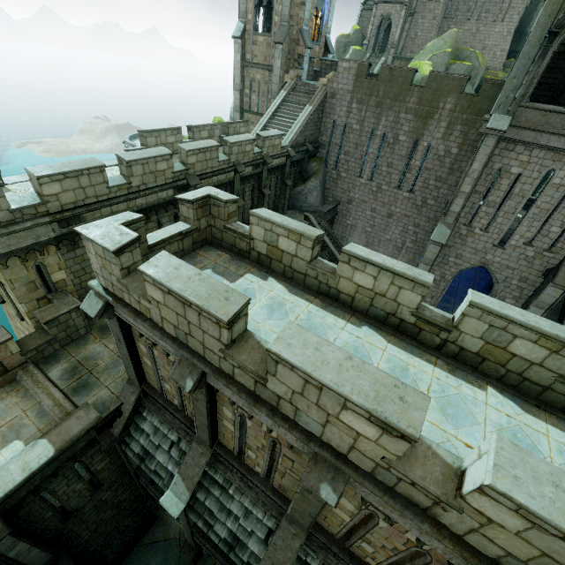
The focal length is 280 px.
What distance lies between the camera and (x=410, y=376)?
235 inches

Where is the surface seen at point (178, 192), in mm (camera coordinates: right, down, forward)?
(-5000, -4319, 13617)

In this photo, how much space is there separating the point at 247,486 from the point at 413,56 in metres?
56.7

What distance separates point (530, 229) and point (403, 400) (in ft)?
60.2

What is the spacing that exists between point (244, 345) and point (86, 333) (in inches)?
381

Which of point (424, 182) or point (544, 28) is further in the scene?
point (424, 182)

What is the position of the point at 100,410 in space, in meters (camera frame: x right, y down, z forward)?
(-5.93, 4.18, 9.20)

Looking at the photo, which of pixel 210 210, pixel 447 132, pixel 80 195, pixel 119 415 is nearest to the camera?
pixel 210 210

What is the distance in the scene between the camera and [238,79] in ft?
82.6

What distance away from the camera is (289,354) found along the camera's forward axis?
412cm

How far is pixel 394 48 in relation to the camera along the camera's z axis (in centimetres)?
4069

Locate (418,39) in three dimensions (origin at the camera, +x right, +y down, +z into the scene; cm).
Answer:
(1998, -3586, 4166)

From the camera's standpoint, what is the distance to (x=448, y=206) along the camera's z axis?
57.6 feet

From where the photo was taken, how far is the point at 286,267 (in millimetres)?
7922

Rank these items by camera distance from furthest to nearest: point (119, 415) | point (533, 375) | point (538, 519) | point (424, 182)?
point (424, 182) > point (119, 415) > point (533, 375) > point (538, 519)

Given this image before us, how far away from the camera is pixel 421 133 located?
64.6 feet

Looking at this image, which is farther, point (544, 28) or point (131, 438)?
point (544, 28)

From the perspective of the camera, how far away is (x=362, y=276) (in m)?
6.73

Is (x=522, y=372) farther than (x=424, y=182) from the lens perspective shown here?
No

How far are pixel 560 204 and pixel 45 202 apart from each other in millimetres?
23364

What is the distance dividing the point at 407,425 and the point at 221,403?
470 cm

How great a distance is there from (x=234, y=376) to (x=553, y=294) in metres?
19.7

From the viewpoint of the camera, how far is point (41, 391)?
30.6ft
